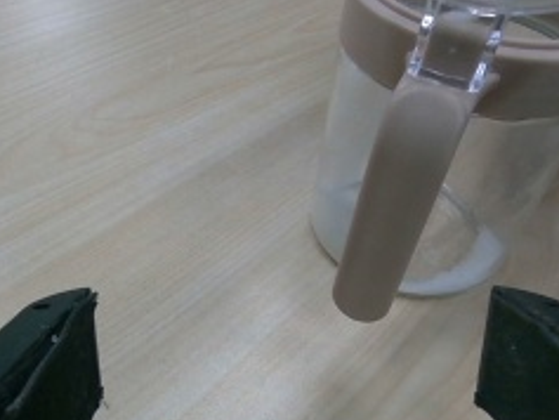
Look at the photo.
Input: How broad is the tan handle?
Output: 17mm
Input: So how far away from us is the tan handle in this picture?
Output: 110mm
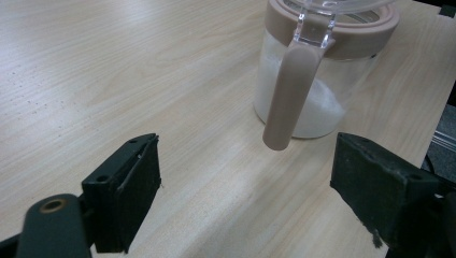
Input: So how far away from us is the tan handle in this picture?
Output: 112mm
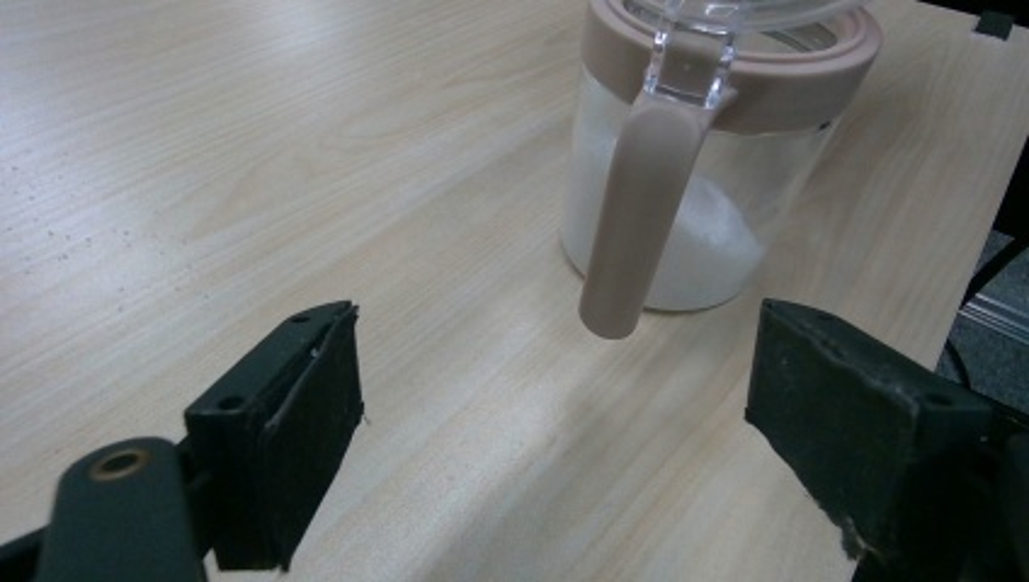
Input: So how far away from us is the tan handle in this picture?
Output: 113mm
